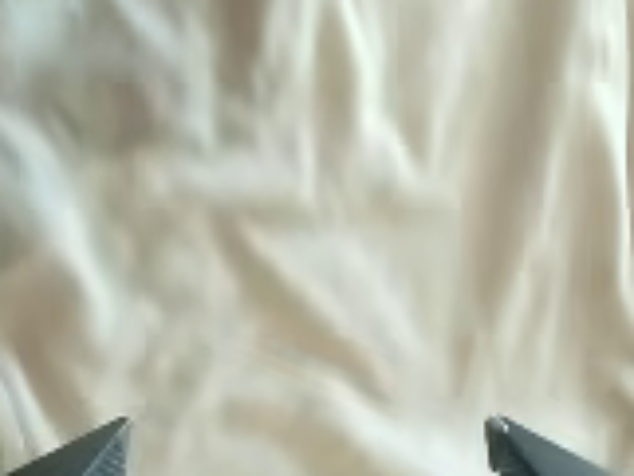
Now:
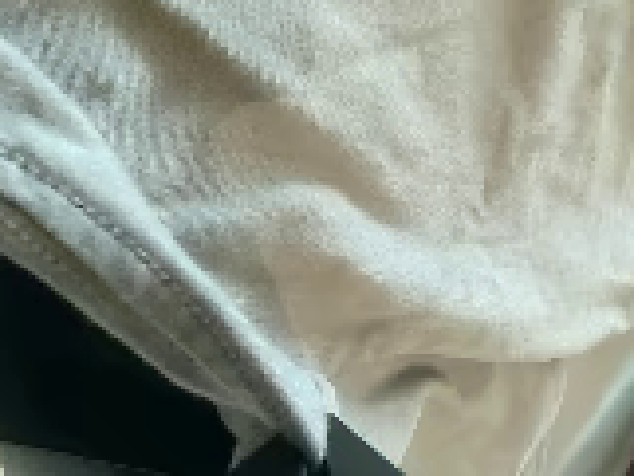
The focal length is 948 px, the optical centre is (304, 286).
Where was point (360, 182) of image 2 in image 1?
[363, 379]
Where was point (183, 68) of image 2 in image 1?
[255, 286]
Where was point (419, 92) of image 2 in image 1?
[411, 316]
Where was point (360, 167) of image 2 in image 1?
[365, 368]
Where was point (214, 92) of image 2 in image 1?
[273, 304]
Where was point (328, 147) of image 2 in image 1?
[345, 351]
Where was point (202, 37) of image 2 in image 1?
[272, 266]
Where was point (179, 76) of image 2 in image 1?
[252, 291]
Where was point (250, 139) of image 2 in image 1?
[292, 339]
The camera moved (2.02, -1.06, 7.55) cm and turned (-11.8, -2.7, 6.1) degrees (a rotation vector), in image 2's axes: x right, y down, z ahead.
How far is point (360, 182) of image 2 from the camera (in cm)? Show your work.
Match in image 1: (363, 379)
Lens distortion: small
Without the rotation = (363, 379) rotated by (11.8, 2.7, -6.1) degrees = (407, 174)
Shift in x = 407 − 360 = 47 px
Pixels from centre = 407 − 304 = 103 px
Depth = (focal length × move right − pixels from centre × move ahead) / shift = (948 × 2.02 − 103 × 7.55) / 47 = (1914.96 − 777.65) / 47 = 1137.31 / 47 = 24.2 cm
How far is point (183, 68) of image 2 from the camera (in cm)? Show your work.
Match in image 1: (255, 286)
Lens distortion: small
Without the rotation = (255, 286) rotated by (11.8, 2.7, -6.1) degrees = (289, 91)
Shift in x = 289 − 183 = 106 px
Pixels from centre = 289 − 304 = -15 px
Depth = (focal length × move right − pixels from centre × move ahead) / shift = (948 × 2.02 − (-15) × 7.55) / 106 = (1914.96 − (-113.25)) / 106 = 2028.21 / 106 = 19.1 cm
